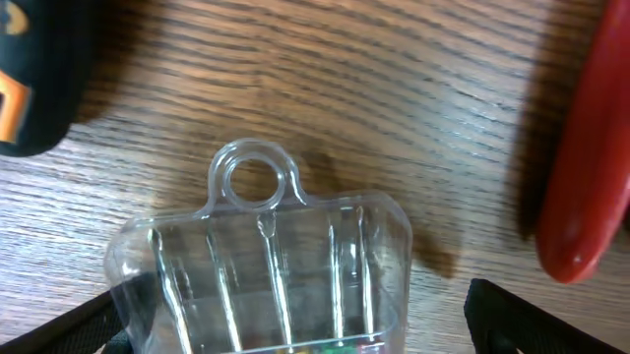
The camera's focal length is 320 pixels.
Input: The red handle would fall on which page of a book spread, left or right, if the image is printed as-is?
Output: right
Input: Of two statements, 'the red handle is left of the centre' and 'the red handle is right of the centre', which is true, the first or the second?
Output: the second
